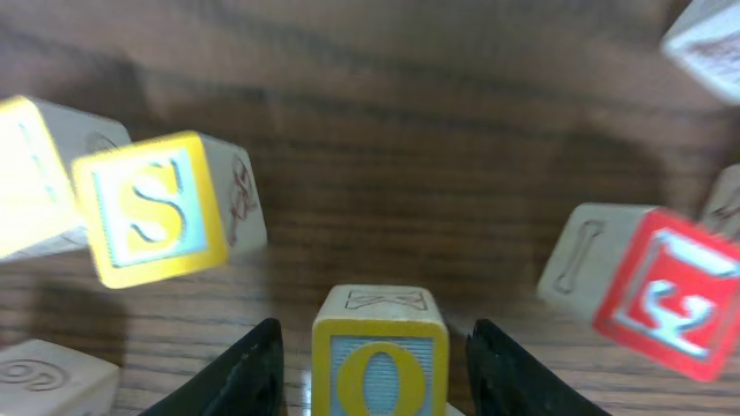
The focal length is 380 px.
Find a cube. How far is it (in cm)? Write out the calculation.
Position in the image: (641, 273)
Opposite edges: (621, 344), (682, 218)
Size in pixels = √((682 − 621)² + (344 − 218)²) = 140 px
Physical size ≈ 3.0 cm
Distance from the camera = focal length × physical size ÷ size in pixels = 380 × 3.0 ÷ 140 = 8.1 cm
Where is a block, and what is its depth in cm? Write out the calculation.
Position in the image: (382, 339)
Opposite edges: (312, 350), (448, 350)
Size in pixels = 448 − 312 = 136 px
Physical size ≈ 3.0 cm
Distance from the camera = focal length × physical size ÷ size in pixels = 380 × 3.0 ÷ 136 = 8.4 cm
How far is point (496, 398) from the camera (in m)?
0.067
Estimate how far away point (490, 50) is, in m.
0.110
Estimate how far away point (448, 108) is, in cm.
11.0
